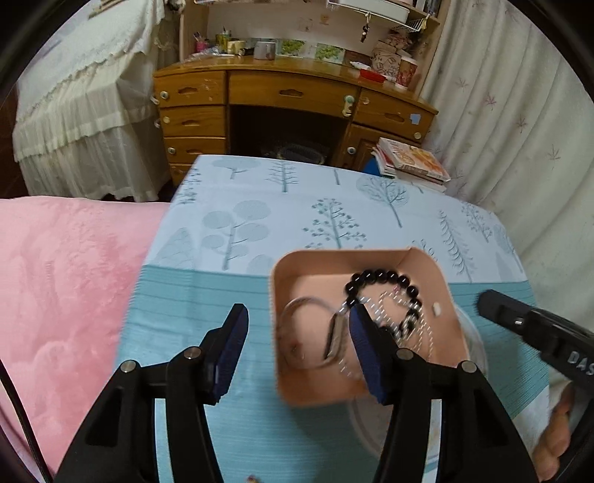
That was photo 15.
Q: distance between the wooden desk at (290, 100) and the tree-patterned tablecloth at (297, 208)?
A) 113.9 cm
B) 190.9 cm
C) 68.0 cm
C
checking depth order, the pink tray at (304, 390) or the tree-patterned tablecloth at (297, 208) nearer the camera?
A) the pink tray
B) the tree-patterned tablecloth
A
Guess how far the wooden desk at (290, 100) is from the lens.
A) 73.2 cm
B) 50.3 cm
A
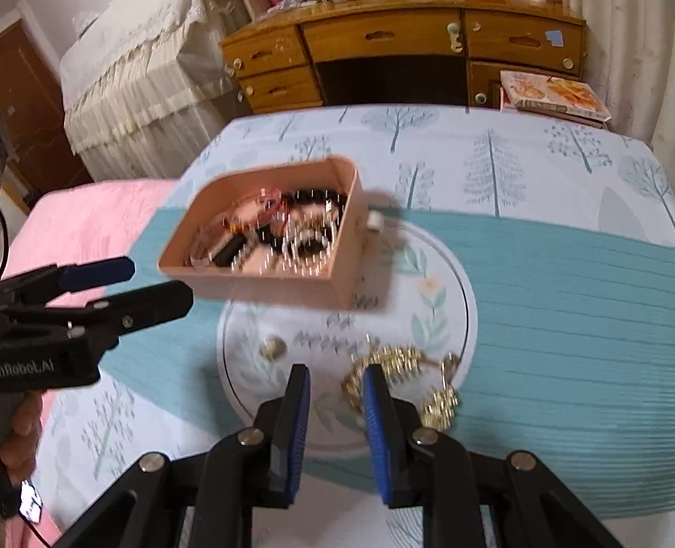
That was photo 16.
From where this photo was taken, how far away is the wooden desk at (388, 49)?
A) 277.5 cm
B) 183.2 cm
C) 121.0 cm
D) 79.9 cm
D
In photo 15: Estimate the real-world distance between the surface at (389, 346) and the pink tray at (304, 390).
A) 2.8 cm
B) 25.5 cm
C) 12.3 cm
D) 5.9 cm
C
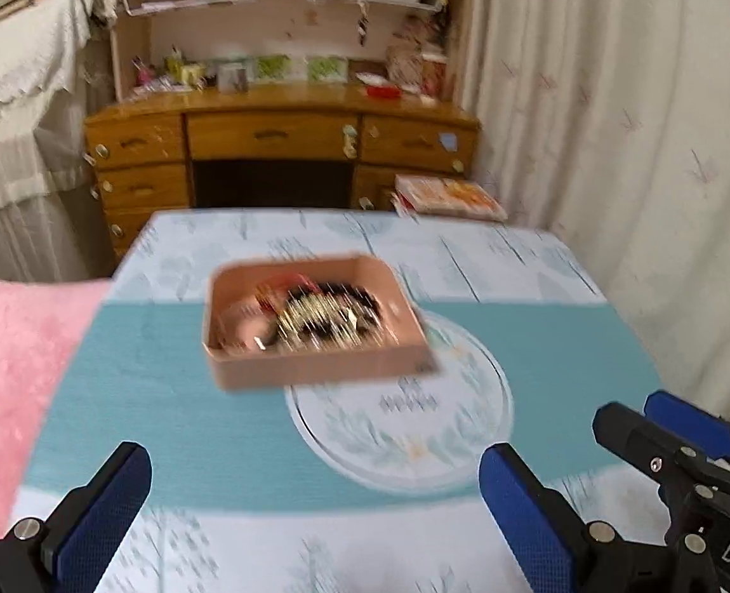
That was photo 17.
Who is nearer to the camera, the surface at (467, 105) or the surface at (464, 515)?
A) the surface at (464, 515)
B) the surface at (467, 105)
A
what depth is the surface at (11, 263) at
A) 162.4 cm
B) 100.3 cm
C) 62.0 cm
B
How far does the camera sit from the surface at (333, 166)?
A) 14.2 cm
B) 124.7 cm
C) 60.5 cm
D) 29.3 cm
B
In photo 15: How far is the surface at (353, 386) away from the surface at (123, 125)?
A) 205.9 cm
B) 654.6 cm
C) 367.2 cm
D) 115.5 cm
D
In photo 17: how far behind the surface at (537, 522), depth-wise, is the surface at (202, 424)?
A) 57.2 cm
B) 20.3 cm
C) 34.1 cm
B
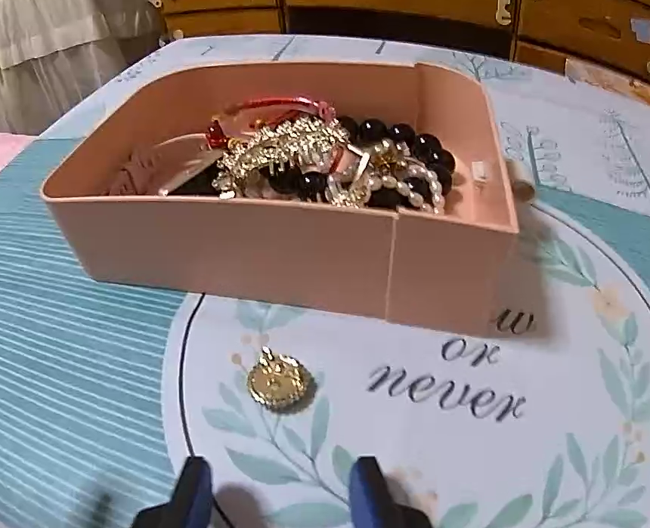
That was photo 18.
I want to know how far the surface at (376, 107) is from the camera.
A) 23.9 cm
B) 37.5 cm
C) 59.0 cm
A
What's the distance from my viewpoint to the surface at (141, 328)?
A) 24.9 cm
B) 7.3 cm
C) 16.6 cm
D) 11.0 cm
C
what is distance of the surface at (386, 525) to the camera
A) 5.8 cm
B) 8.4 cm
B
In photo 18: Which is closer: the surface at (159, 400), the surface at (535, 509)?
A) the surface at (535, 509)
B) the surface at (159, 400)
A
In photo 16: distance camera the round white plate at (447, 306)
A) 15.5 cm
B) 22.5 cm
B
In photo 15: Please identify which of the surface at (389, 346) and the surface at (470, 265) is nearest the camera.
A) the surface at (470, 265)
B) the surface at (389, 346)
B
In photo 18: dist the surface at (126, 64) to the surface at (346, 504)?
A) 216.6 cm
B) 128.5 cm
B
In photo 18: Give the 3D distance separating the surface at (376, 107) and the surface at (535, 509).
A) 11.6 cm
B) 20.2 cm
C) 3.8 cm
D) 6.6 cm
B
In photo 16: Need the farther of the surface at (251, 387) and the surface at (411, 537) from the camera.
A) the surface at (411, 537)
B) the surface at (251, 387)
B
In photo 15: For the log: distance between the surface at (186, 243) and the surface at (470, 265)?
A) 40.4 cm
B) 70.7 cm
A
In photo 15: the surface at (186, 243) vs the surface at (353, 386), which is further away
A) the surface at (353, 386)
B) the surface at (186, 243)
B
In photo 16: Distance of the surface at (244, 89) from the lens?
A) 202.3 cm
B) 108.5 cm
B
